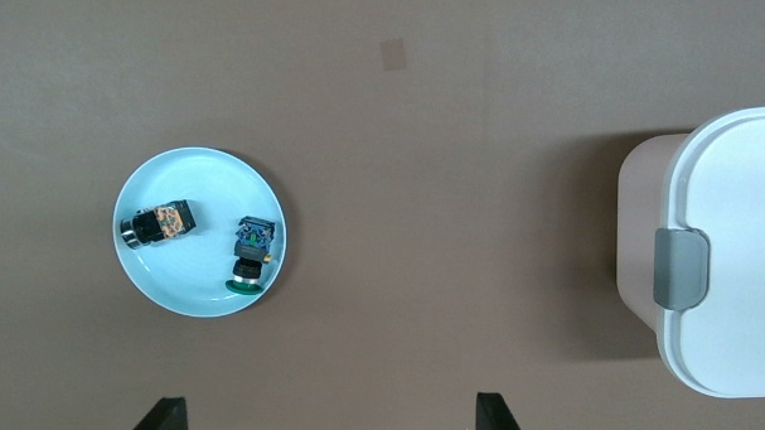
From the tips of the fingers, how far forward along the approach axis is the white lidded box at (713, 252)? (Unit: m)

approximately 0.213 m

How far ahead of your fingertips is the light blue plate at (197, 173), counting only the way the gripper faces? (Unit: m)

approximately 0.365 m

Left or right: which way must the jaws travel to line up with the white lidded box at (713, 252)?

right

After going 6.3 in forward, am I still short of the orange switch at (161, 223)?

yes

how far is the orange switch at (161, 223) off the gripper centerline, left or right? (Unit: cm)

20.1 cm to the left

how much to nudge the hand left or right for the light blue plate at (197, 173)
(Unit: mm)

170 mm to the left

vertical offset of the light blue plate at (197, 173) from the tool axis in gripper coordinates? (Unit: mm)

80 mm up

